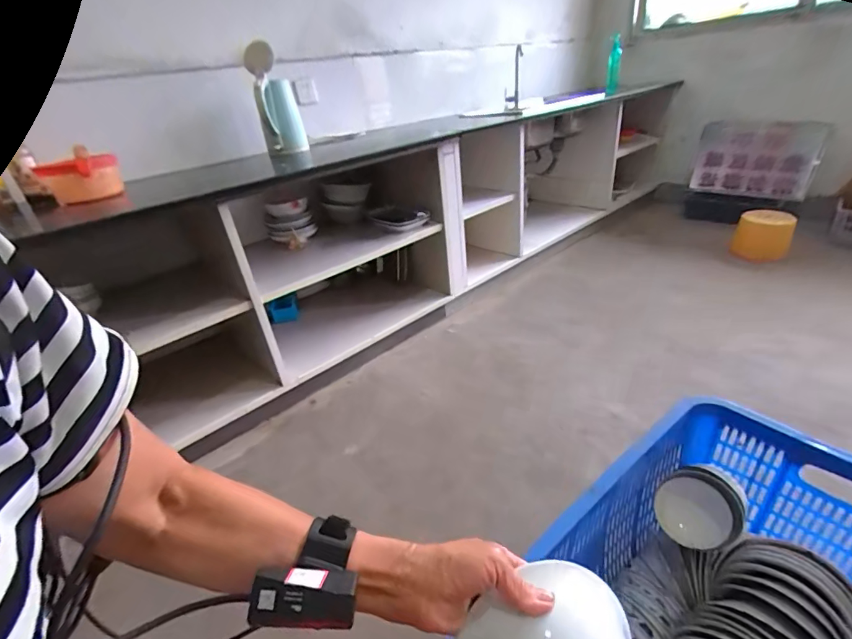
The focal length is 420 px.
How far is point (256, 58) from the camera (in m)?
1.39
